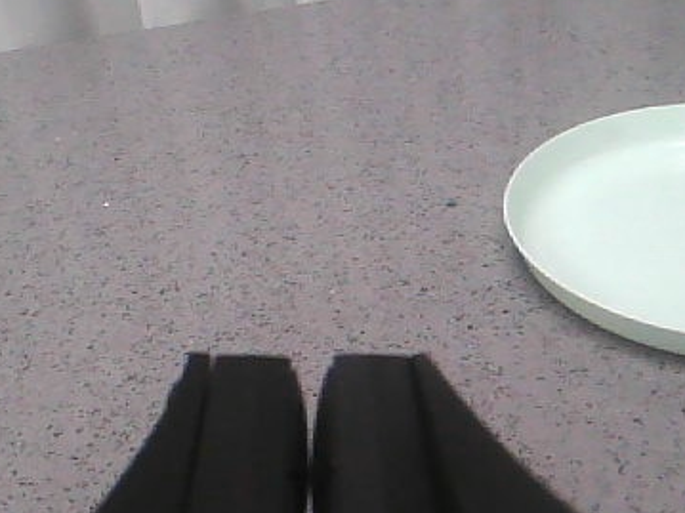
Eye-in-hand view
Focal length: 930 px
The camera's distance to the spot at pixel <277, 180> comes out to 20.1 in.
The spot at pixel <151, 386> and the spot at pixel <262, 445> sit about 11.7 in from each other.
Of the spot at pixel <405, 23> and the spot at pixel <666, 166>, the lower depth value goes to the spot at pixel <666, 166>.
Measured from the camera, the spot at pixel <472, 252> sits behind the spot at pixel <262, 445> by 13.2 in.
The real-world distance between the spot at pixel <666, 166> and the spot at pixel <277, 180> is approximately 7.9 in.
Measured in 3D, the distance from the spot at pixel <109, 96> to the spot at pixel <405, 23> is 8.7 in.
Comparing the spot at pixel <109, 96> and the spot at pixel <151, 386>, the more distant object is the spot at pixel <109, 96>.
